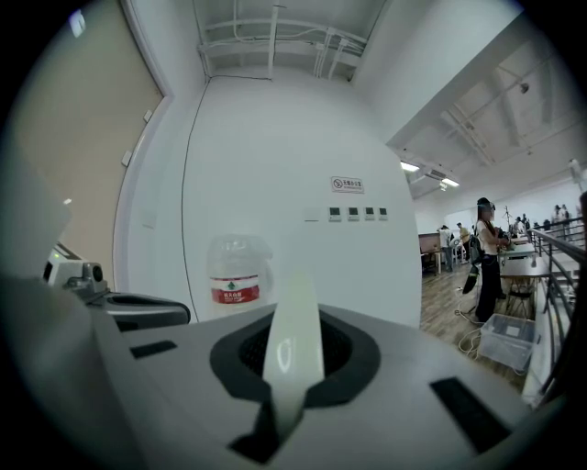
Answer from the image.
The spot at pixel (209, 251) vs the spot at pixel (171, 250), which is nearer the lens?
spot at pixel (209, 251)

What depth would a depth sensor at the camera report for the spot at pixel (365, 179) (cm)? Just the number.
92.6

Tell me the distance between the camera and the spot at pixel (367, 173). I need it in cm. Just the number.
93.8

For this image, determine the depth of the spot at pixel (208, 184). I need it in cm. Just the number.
73.9

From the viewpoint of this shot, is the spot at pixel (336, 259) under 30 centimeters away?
no

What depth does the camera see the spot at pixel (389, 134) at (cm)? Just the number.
96.8

